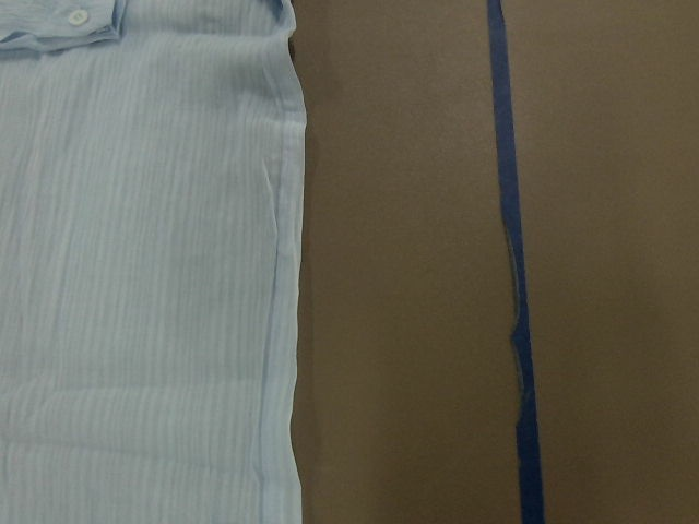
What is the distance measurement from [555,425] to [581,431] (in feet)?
0.038

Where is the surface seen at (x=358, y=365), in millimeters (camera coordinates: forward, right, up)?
(244, 4, -51)

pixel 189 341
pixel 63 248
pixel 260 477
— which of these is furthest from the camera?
pixel 63 248

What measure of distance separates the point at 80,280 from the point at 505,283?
222 millimetres

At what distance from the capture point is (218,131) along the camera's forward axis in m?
0.288

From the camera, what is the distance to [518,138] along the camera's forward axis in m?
0.270

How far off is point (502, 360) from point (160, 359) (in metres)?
0.168

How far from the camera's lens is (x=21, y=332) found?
0.870 ft

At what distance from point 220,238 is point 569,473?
20.2 centimetres

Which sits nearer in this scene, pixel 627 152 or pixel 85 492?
pixel 85 492

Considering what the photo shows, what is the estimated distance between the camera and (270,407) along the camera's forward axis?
0.787ft

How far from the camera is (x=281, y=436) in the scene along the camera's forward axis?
0.234 m

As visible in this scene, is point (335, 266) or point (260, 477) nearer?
point (260, 477)

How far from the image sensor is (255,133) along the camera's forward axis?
0.932 ft

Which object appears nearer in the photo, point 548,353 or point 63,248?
point 548,353

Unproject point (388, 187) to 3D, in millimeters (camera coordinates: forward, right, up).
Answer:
(269, 20, 39)

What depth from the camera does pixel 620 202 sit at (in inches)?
10.03

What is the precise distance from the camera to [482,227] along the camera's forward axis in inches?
10.16

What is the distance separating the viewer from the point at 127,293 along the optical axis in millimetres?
265

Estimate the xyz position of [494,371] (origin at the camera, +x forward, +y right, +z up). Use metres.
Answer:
(0.237, 0.067, -0.052)

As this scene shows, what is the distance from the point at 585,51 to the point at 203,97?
219 mm

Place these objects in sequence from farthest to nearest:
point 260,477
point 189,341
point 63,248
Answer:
point 63,248
point 189,341
point 260,477

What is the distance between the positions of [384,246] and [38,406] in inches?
7.55
